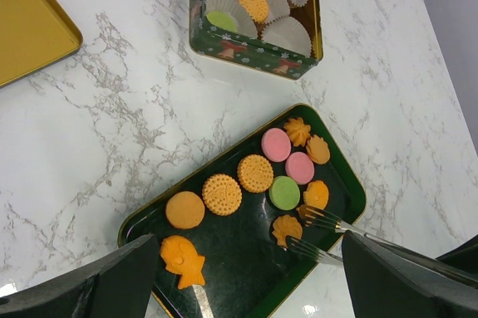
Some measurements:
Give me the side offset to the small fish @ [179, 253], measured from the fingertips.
7.3 cm left
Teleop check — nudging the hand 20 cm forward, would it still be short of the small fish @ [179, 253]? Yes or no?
no
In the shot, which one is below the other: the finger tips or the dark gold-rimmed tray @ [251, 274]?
the dark gold-rimmed tray @ [251, 274]
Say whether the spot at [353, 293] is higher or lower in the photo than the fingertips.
lower
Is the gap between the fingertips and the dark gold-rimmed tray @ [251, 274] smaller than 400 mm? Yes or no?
yes
